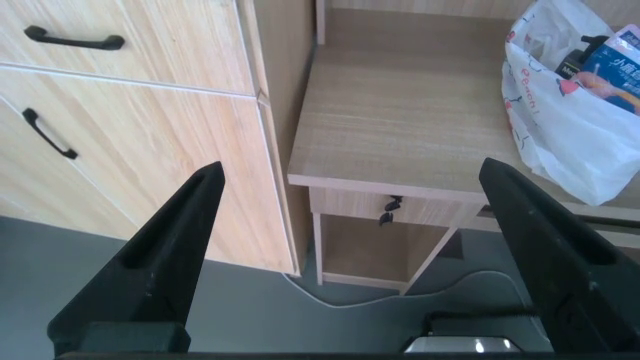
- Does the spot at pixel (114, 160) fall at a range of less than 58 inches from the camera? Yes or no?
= Yes.
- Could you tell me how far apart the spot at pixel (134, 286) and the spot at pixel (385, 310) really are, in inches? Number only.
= 43.5
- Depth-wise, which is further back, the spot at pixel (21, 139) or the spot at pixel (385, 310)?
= spot at pixel (385, 310)
